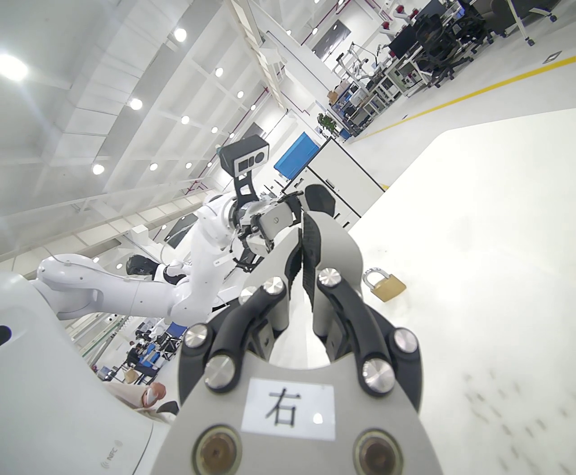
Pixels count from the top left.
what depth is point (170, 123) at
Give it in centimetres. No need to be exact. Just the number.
426
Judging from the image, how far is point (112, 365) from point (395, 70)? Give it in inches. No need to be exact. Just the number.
364
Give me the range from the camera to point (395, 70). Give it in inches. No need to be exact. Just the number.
178
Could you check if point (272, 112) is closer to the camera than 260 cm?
No
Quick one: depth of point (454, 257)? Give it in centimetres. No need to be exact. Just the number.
29
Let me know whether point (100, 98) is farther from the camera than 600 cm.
No
